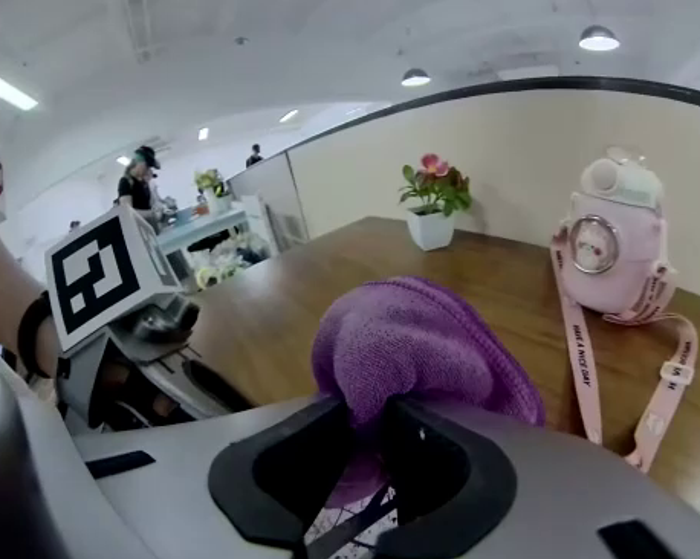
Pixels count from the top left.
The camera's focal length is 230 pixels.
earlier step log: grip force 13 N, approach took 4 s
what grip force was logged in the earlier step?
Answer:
13 N
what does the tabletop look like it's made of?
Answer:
It looks like brown wood or a wood-effect finish.
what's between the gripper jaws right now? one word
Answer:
cloth
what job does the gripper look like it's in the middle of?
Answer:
probably wiping the table
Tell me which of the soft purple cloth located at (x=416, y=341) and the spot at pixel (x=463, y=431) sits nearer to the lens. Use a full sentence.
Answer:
Out of the soft purple cloth located at (x=416, y=341) and the spot at pixel (x=463, y=431), closest to the camera is the spot at pixel (x=463, y=431).
